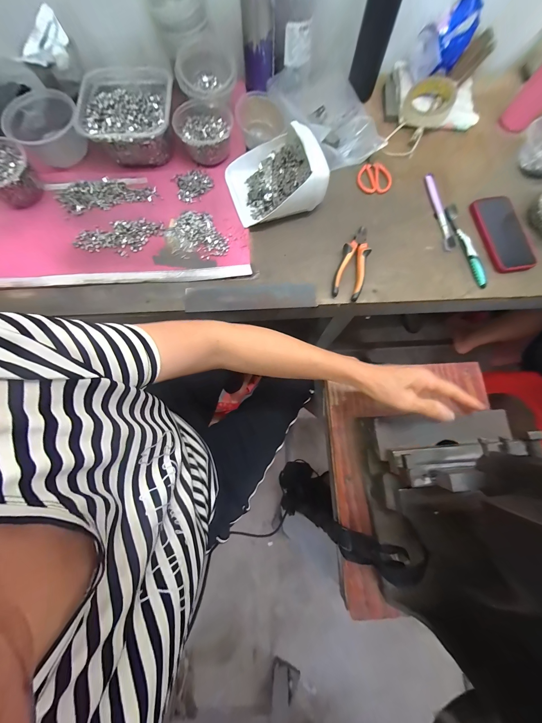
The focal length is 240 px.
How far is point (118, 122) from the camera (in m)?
0.448
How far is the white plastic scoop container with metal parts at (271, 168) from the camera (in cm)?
46.3
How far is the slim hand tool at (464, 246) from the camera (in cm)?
48.2
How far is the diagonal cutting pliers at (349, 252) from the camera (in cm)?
46.3
